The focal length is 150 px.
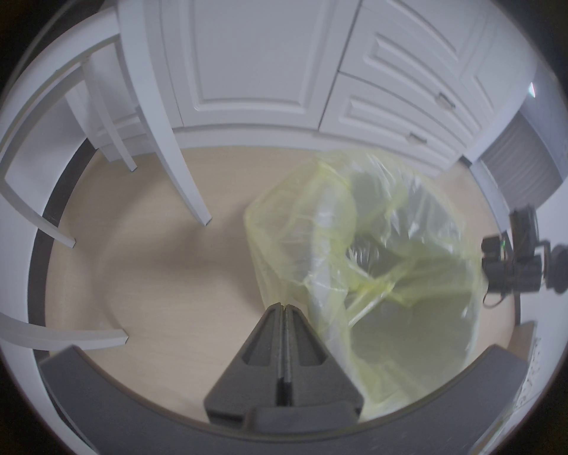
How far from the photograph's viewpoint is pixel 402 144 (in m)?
0.453

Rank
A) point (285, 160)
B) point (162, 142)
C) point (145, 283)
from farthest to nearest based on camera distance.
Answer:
point (285, 160) → point (145, 283) → point (162, 142)

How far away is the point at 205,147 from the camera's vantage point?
1.442 ft

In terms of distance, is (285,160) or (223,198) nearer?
(223,198)

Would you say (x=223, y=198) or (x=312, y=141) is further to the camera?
(x=312, y=141)

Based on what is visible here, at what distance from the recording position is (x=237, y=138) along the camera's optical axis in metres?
0.434

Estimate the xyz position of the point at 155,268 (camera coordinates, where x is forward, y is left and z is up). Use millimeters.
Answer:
(265, 274, -86)

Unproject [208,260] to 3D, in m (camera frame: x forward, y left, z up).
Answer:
(0.294, 0.156, -0.066)

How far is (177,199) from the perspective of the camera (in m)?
0.342

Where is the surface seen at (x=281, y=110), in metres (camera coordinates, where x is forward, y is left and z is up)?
(0.358, 0.007, 0.323)

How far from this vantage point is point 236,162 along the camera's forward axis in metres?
0.425

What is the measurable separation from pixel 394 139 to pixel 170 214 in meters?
0.750

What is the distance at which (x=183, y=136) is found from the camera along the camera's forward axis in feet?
1.267

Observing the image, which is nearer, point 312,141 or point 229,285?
point 229,285

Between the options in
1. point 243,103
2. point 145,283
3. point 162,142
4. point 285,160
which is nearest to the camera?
point 162,142

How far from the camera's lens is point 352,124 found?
0.399 m

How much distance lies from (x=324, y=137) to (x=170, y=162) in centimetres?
45.5

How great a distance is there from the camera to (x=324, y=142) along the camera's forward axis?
0.470m

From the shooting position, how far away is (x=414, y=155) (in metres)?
0.498

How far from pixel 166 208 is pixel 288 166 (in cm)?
35.9

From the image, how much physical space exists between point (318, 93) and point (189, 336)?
62.4 cm

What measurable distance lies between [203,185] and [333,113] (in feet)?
1.369

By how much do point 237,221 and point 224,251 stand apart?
7.5 centimetres
